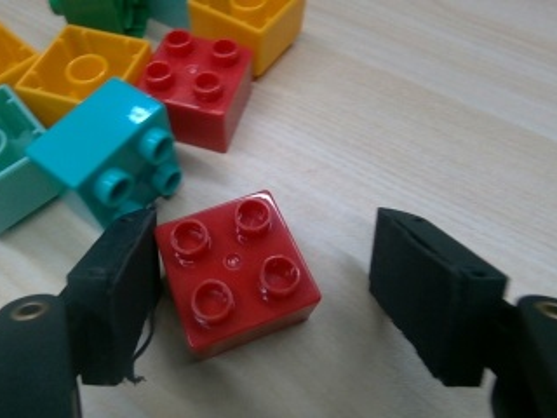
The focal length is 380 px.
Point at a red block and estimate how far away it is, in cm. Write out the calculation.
Position in the image: (237, 269)
Endpoints: (172, 294), (300, 250)
Apparent size = √((300 − 172)² + (294 − 250)²) = 135 px
True size ≈ 3.2 cm
Distance = focal length × true size ÷ apparent size = 380 × 3.2 ÷ 135 = 9.0 cm
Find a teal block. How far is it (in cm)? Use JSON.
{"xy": [108, 157], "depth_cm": 8.9}
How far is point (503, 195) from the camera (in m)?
0.122
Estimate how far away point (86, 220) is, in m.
0.113
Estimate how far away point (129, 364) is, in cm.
7.0
